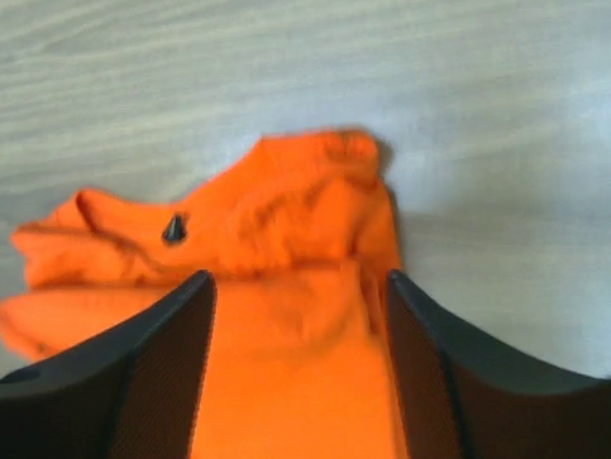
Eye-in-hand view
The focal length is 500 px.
The spot at (381, 175) and the spot at (587, 220): which is further from the camera? Answer in a sentence.
Comparing the spot at (587, 220) and the spot at (381, 175), the more distant object is the spot at (381, 175).

The orange t-shirt @ (276, 250) and the spot at (176, 177): which is further from the camera? Answer in a sentence.
Comparing the spot at (176, 177) and the orange t-shirt @ (276, 250), the more distant object is the spot at (176, 177).

The spot at (348, 312) and the spot at (557, 390): which is further from the camera? Answer in a sentence.
Comparing the spot at (557, 390) and the spot at (348, 312), the more distant object is the spot at (348, 312).

The spot at (463, 267) and the spot at (29, 381): which is further from the camera? Answer in a sentence.
Comparing the spot at (29, 381) and the spot at (463, 267), the more distant object is the spot at (463, 267).

Can you measure the spot at (381, 175) to the orange t-shirt @ (276, 250)? Answer in a sentence.
Measured point to point, the spot at (381, 175) and the orange t-shirt @ (276, 250) are 2.4 inches apart.

